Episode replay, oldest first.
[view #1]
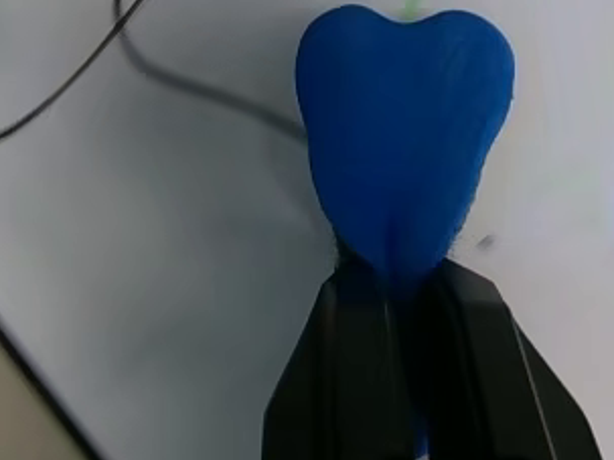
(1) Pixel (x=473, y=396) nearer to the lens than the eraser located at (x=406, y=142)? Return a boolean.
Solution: true
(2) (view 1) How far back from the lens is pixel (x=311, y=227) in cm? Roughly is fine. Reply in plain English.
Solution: The depth is 16cm.
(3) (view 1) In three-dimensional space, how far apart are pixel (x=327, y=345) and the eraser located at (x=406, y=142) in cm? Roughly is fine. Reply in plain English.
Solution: Roughly 3cm.
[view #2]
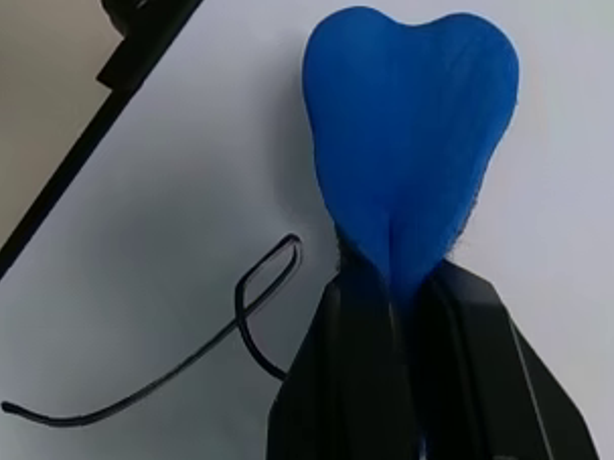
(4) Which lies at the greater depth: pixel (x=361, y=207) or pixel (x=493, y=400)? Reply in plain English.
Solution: Pixel (x=361, y=207) sits farther back.
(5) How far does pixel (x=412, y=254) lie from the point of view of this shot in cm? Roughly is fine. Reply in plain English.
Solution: 12cm.
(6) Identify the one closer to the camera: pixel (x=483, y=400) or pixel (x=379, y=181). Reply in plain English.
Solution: Pixel (x=483, y=400) is closer.
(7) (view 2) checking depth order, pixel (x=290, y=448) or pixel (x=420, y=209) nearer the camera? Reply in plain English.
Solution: Pixel (x=290, y=448), I think.
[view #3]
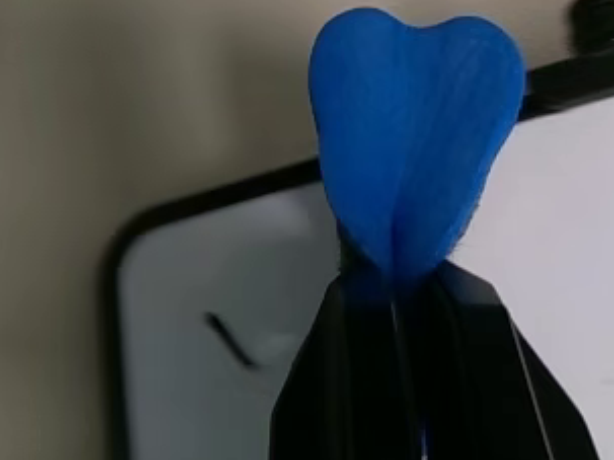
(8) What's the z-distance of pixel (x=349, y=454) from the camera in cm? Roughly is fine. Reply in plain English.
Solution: Around 8cm.
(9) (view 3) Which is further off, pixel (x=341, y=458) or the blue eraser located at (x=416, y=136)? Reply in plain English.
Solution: The farther one is the blue eraser located at (x=416, y=136).
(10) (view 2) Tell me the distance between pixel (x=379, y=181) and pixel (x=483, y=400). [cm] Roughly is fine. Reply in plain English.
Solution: Around 5cm, point to point.
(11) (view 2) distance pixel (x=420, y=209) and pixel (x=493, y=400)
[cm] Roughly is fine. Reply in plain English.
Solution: Roughly 4cm in a straight line.
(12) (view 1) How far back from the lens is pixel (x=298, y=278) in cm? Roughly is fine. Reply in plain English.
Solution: I'd say 17cm.
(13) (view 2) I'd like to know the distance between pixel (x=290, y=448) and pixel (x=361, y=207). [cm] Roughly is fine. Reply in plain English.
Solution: Just about 5cm.
